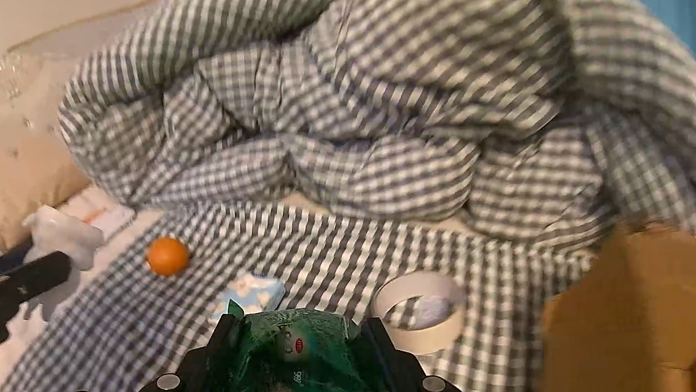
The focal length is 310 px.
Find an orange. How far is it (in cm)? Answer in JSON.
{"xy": [168, 256], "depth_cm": 38.1}
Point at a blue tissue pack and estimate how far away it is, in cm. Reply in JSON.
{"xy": [254, 295], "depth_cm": 31.2}
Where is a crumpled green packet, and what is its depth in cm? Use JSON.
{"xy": [302, 361], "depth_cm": 10.8}
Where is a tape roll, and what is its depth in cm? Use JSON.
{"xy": [420, 310], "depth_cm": 28.8}
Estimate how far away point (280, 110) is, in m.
0.417
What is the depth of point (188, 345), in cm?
29.3
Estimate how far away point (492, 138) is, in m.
0.304
